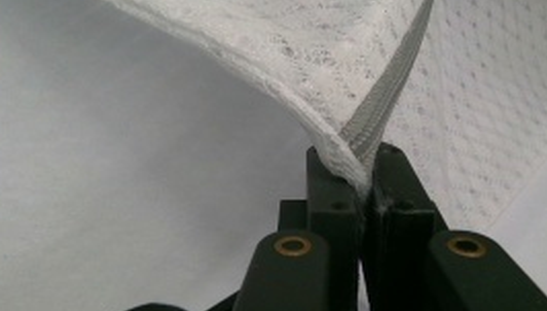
> I'd like to know the distance between the surface at column 40, row 192 and the surface at column 70, row 297. In meters, please.
0.027
> What's the z-distance of the surface at column 40, row 192 from the camera? In meters, please.
0.114
> Estimate how far from the lens the surface at column 397, row 110 is. In meters, please.
0.147
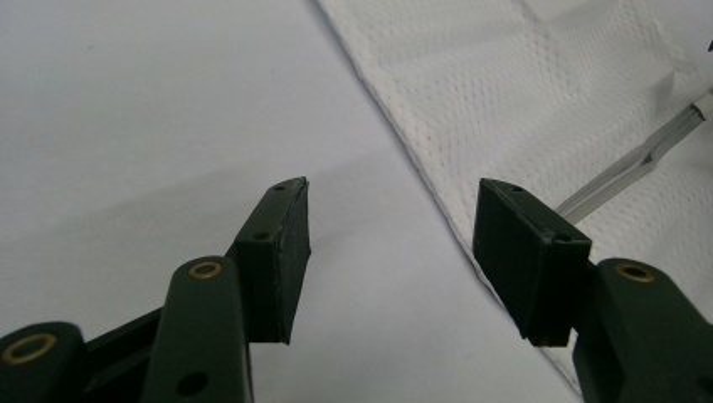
> I'd like to know the distance between the surface at column 74, row 259 and the surface at column 429, row 180. In meters, please.
0.142
> What's the z-distance of the surface at column 74, row 259 from the camera? In meters, please.
0.119
> Estimate how far from the lens the surface at column 325, row 274 is. In meters, please.
0.143
